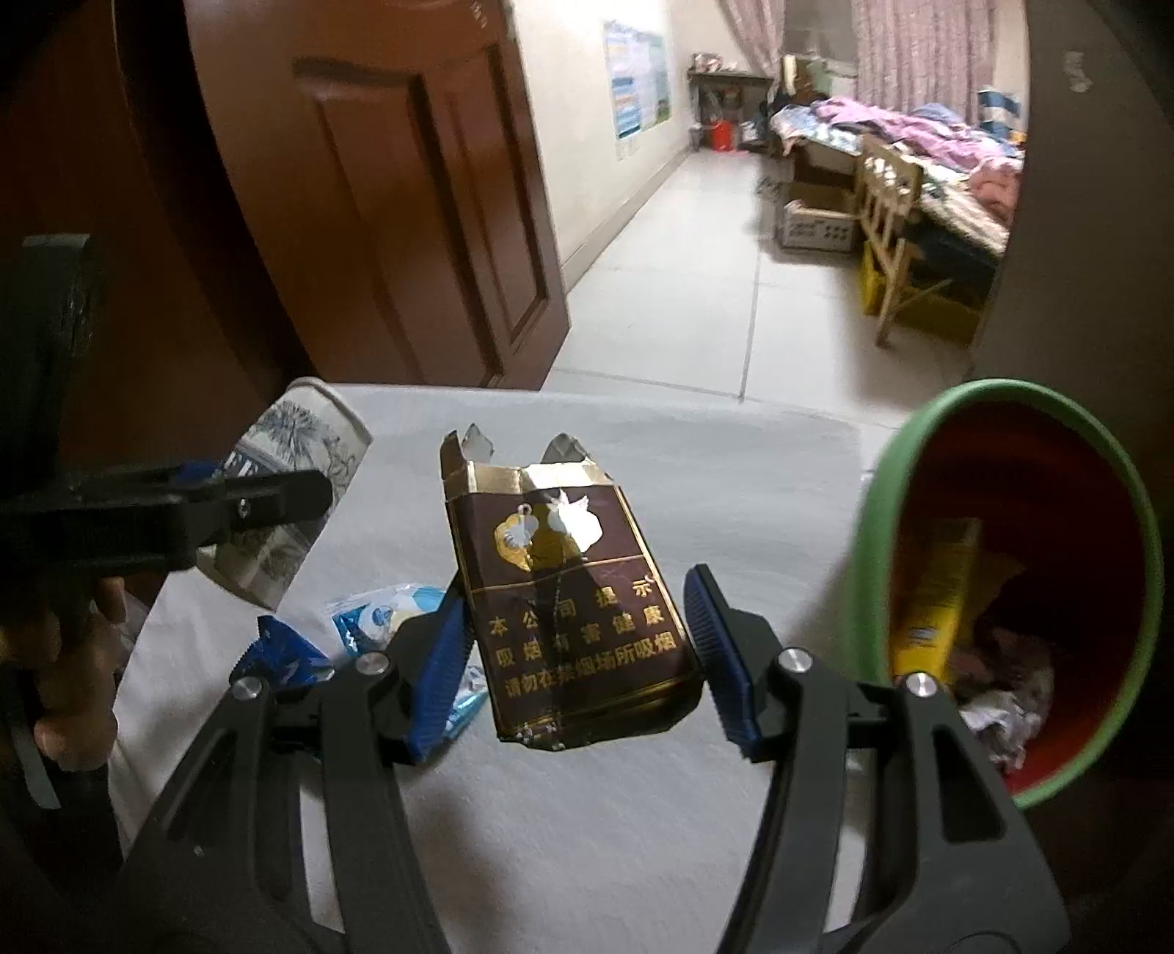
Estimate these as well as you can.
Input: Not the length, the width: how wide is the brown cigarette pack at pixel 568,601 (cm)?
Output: 5.0 cm
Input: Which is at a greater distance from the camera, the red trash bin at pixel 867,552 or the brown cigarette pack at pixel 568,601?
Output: The red trash bin
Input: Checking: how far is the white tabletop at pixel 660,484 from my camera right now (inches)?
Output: 11.0 in
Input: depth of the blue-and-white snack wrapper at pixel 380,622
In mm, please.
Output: 201 mm
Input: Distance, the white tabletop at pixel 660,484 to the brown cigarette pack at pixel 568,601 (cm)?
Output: 18.0 cm
